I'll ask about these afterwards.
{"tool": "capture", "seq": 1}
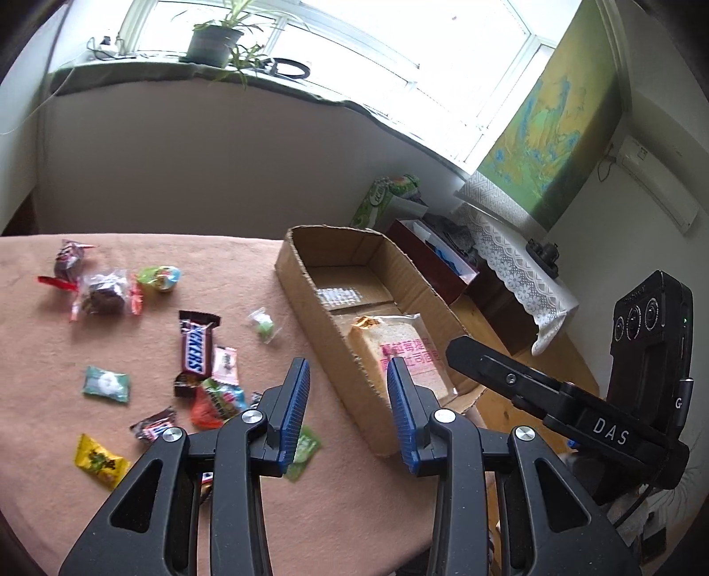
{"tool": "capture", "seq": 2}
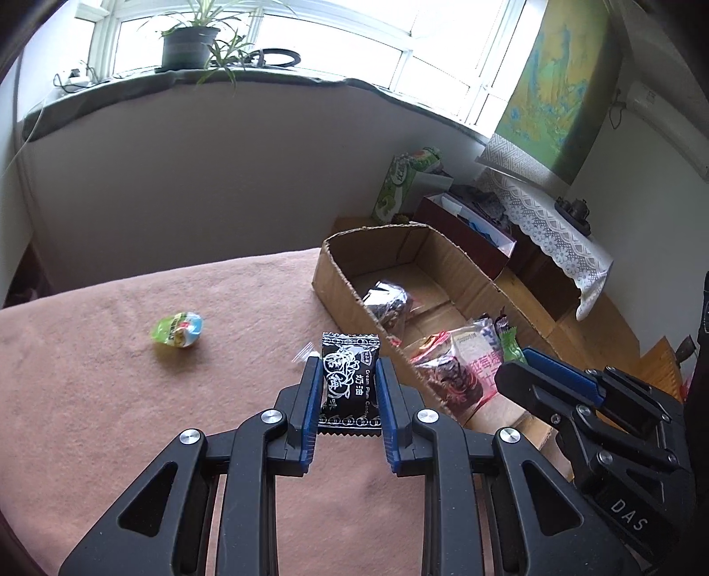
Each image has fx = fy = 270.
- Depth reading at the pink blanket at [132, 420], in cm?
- Maybe 14.3 cm.
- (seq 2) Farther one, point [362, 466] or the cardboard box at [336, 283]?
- My answer is the cardboard box at [336, 283].
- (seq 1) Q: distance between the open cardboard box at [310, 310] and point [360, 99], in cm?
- 157.5 cm or so.
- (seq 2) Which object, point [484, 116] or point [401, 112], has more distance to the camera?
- Point [484, 116] is farther.
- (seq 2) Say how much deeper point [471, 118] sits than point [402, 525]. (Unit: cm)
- 147.1 cm behind.
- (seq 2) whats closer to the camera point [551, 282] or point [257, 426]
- point [257, 426]
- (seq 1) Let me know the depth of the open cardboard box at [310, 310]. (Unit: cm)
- The depth is 26.2 cm.
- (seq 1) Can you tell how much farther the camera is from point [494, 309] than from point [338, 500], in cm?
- Point [494, 309] is farther by 118.3 cm.
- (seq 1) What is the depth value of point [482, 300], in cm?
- 138.8 cm or so.
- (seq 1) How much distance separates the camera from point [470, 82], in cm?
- About 137.4 cm.
